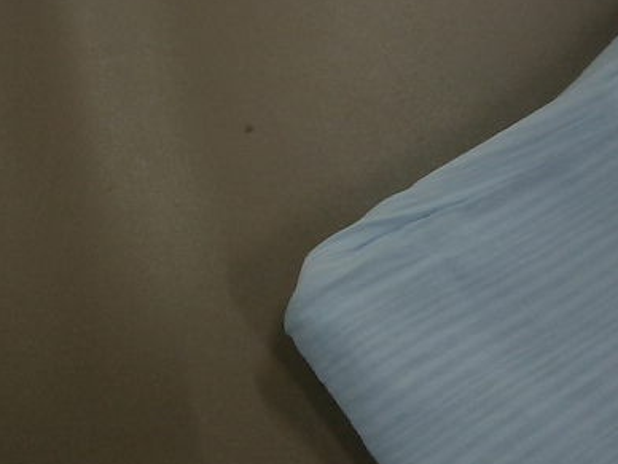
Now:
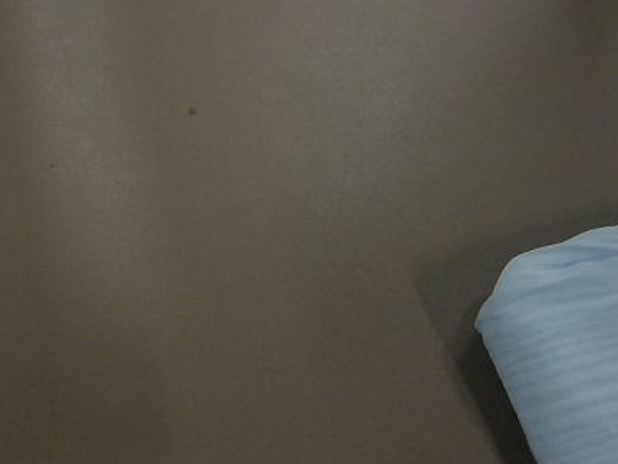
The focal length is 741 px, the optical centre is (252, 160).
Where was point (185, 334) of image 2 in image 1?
[250, 362]
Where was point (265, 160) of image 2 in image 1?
[325, 178]
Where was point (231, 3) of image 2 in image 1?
[284, 16]
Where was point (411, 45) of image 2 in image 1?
[471, 55]
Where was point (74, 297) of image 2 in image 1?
[135, 325]
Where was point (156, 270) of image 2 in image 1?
[218, 296]
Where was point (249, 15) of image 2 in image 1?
[302, 27]
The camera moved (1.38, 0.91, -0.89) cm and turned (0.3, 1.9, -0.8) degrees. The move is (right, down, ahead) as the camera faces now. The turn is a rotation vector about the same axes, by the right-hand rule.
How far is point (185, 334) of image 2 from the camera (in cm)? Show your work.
Same point in image 1: (250, 362)
Lens distortion: small
With the camera's turn undone = (250, 362) rotated by (-0.3, -1.9, 0.8) degrees = (223, 366)
Parallax in x = 223 - 185 = 38 px
Pixels from centre = 223 - 252 = -29 px
Depth = (focal length * move right - pixels from centre * move ahead) / parallax = (741 * 1.38 - (-29) * (-0.89)) / 38 = (1022.58 - 25.81) / 38 = 996.77 / 38 = 26.2 cm
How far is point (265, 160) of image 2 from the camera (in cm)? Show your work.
Same point in image 1: (325, 178)
Lens distortion: small
With the camera's turn undone = (325, 178) rotated by (-0.3, -1.9, 0.8) degrees = (300, 183)
Parallax in x = 300 - 265 = 35 px
Pixels from centre = 300 - 252 = 48 px
Depth = (focal length * move right - pixels from centre * move ahead) / parallax = (741 * 1.38 - 48 * (-0.89)) / 35 = (1022.58 - (-42.72)) / 35 = 1065.3 / 35 = 30.4 cm
